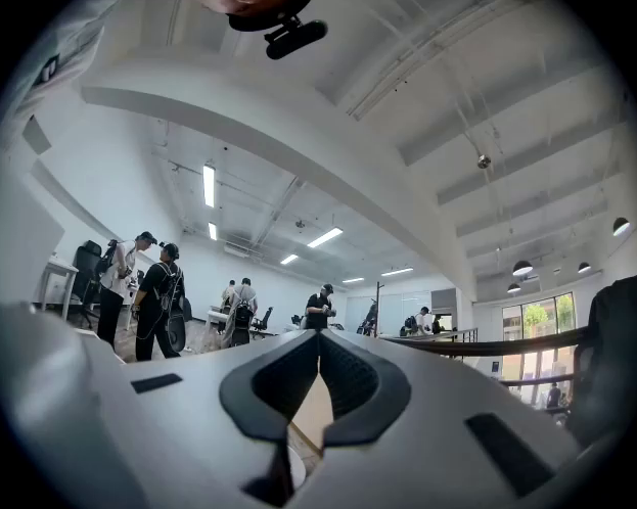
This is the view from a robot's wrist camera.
the spot at pixel (286, 294) depth - 6.23 metres
the spot at pixel (230, 189) depth estimate - 3.22 metres
closer to camera (the spot at pixel (348, 320) vs the spot at pixel (353, 218)) - The spot at pixel (353, 218)
the spot at pixel (415, 276) camera range - 4.99 metres
farther from viewpoint the spot at pixel (334, 145) vs the spot at pixel (410, 213) - The spot at pixel (410, 213)
distance from the spot at pixel (230, 189) to the spot at pixel (415, 276) - 6.28 metres
